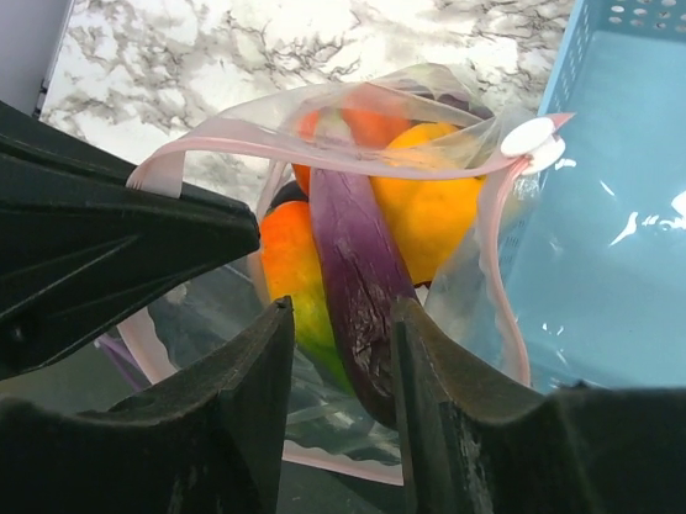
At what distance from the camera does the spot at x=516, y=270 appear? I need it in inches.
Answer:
15.6 in
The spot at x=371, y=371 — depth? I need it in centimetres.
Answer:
20.4 cm
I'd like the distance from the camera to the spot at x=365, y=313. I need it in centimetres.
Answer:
20.7 cm
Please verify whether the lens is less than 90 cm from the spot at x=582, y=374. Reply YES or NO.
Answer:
YES
